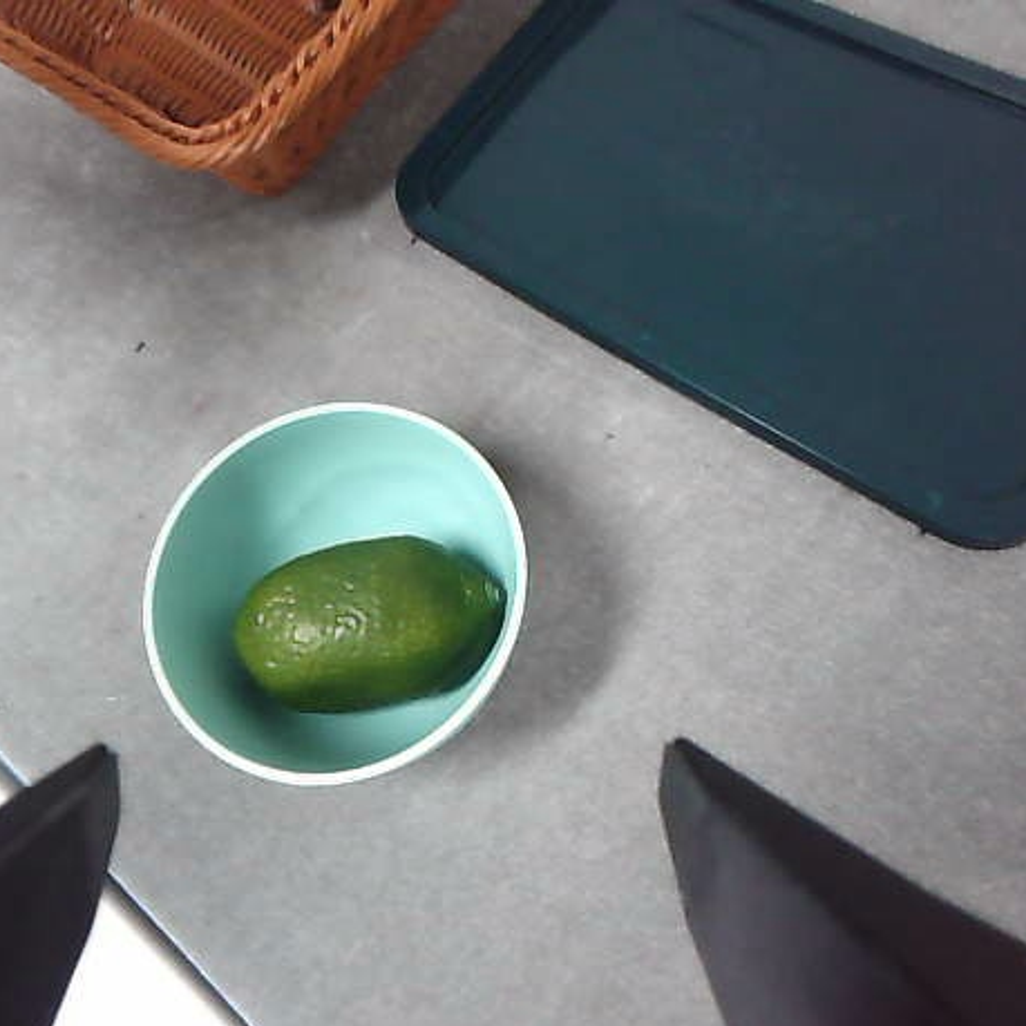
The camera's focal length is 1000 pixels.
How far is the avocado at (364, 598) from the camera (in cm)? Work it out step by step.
True span: about 5.1 cm
Edge pixels: (354, 541), (384, 704)
Span in pixels = sqrt((384 - 354)^2 + (704 - 541)^2) = 166 px
Distance from the camera = focal length * true span / span in pixels = 1000 * 5.1 / 166 = 30.7 cm
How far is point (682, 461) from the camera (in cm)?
34.6
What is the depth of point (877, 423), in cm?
33.1
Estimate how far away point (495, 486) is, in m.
0.299
